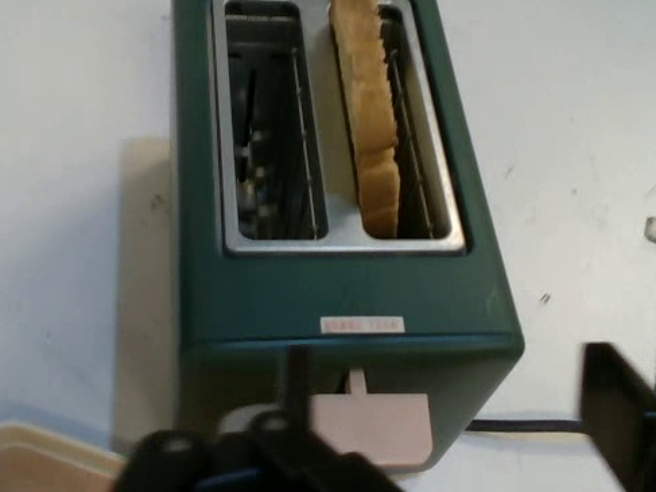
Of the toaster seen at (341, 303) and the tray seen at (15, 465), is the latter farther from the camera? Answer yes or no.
Yes
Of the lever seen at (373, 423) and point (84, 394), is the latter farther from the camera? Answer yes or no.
Yes
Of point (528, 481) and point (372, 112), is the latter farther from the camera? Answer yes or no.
No
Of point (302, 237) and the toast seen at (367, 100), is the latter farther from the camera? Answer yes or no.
No
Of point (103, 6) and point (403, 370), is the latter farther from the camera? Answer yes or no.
No
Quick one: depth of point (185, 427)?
33.2cm
